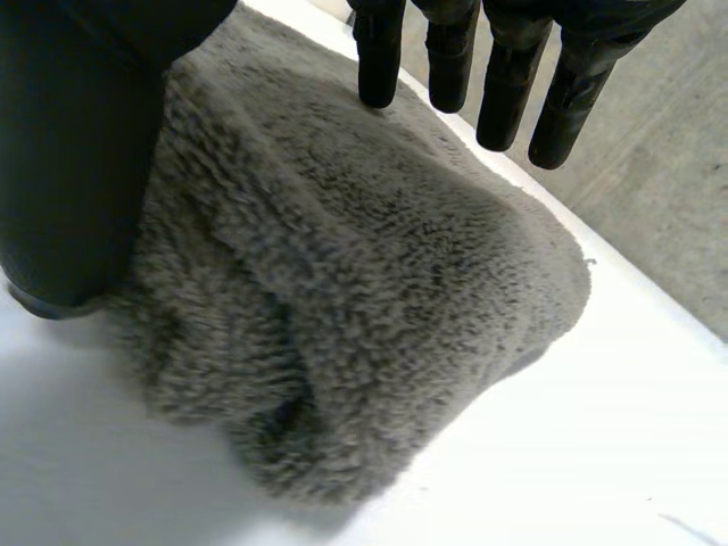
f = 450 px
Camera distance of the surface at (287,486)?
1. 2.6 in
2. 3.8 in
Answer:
2
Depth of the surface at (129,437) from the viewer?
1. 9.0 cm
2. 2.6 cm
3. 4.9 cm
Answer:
1
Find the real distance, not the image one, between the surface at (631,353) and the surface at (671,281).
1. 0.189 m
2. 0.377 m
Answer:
2
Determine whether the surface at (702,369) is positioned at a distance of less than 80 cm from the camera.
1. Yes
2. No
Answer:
1
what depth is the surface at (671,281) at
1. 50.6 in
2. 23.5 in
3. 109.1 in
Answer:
2
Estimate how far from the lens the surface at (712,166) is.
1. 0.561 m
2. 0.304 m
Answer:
1
